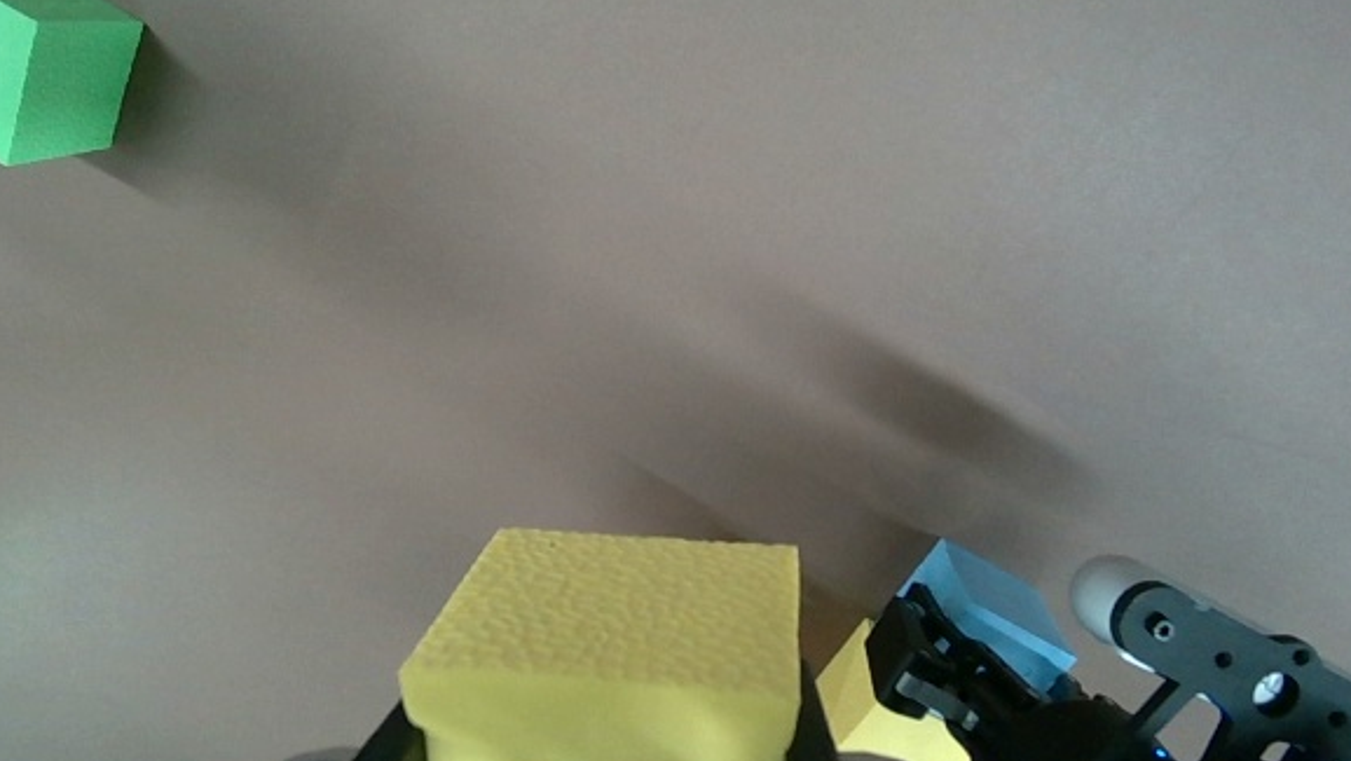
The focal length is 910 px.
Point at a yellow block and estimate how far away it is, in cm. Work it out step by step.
Location: (600, 689)
Edge pixels: (429, 737), (790, 737)
Span in the image = 790 - 429 = 361 px
Actual span ~ 5.2 cm
Distance = focal length * actual span / span in the image = 910 * 5.2 / 361 = 13.1 cm
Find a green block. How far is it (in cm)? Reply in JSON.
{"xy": [22, 50], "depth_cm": 33.4}
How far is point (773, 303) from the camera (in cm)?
41.6
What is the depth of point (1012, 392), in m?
0.425
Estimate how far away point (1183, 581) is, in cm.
45.9
